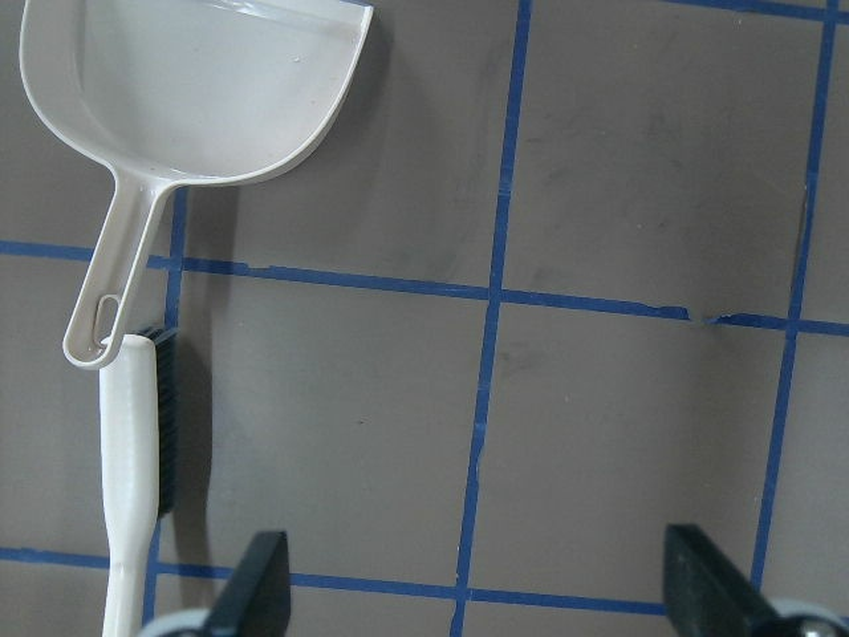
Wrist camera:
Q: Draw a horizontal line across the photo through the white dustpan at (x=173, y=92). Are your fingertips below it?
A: yes
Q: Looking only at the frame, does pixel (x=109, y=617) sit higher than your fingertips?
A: no
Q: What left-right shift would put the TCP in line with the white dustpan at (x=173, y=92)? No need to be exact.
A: left: 20cm
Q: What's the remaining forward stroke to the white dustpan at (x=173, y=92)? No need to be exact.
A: about 32cm
